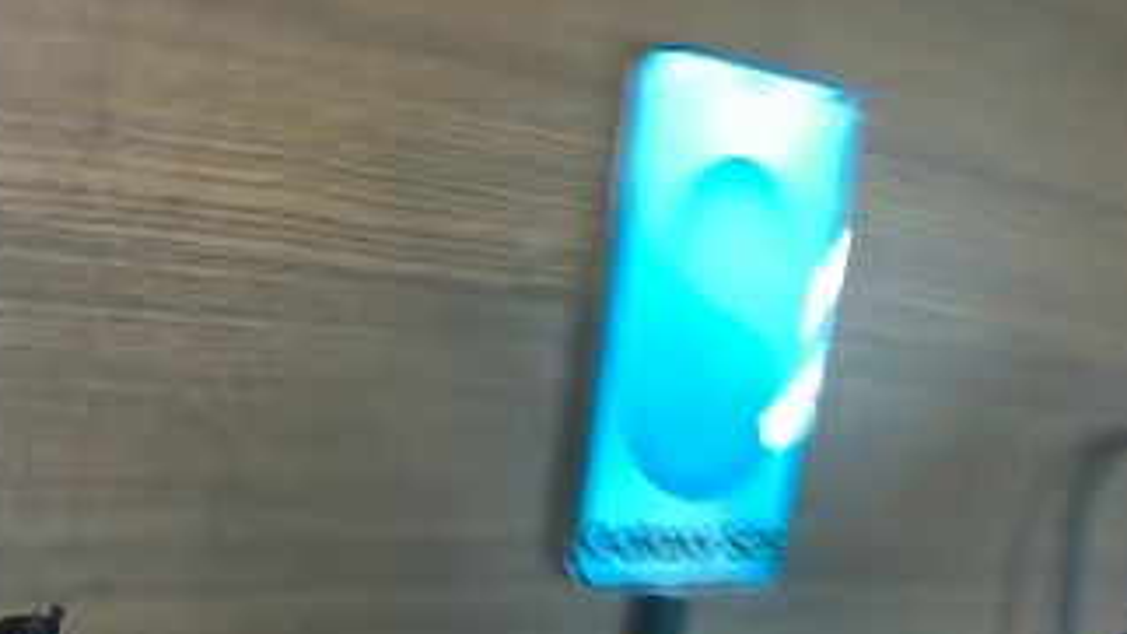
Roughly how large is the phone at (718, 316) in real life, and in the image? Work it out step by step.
Actual size ≈ 14.5 cm
Edge pixels: (684, 588), (751, 63)
Size in pixels = √((751 - 684)² + (588 - 63)²) = 529 px
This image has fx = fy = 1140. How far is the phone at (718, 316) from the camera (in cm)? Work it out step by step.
Distance from the camera = focal length · actual size / size in pixels = 1140 · 14.5 / 529 = 31.2 cm
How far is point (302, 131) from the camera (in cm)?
25.8
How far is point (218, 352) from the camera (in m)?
0.25
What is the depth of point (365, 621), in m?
0.28
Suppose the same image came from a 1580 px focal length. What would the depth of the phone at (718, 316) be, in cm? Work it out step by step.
Distance from the camera = focal length · actual size / size in pixels = 1580 · 14.5 / 529 = 43.3 cm
